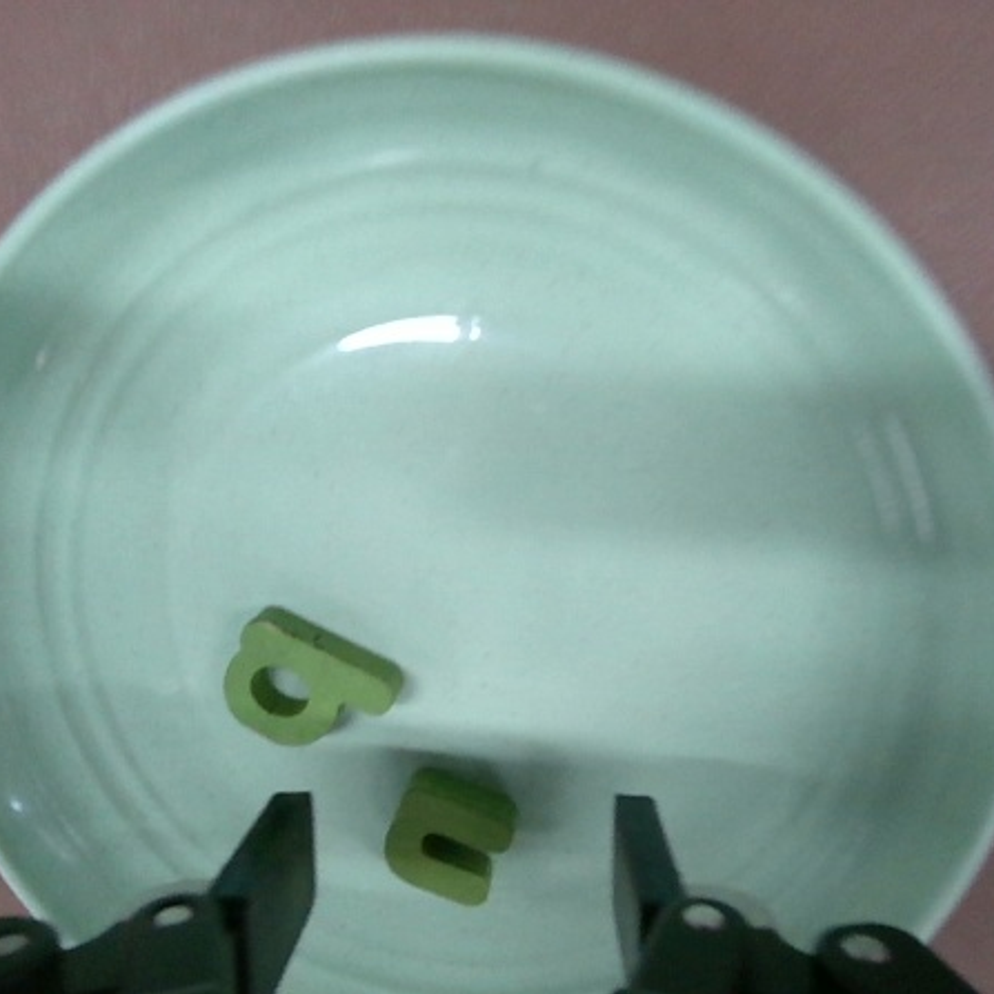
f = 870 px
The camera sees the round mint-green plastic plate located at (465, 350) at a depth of 15.7cm.
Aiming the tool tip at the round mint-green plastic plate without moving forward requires 0.2cm right and 9.8cm up.
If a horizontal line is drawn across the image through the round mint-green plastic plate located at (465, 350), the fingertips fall below it.
